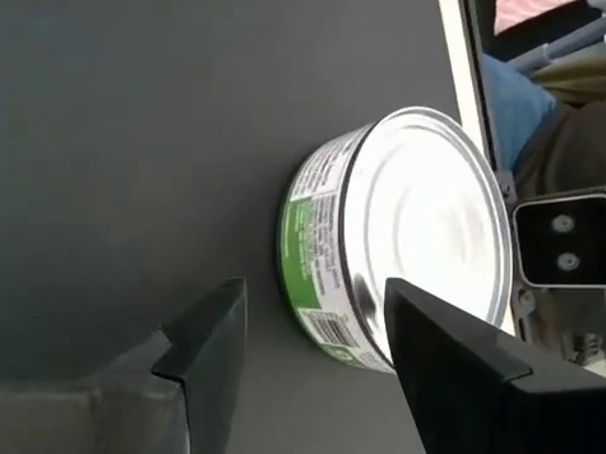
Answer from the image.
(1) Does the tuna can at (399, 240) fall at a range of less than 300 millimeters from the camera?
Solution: Yes.
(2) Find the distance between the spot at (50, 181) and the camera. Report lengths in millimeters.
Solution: 96 millimeters.
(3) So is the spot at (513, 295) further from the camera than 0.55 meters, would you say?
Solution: No.
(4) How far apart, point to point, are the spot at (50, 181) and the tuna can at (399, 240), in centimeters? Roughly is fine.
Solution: 10 centimeters.
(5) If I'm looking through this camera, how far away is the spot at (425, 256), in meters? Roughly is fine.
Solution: 0.13 meters.
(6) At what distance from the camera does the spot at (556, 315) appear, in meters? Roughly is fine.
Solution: 0.22 meters.
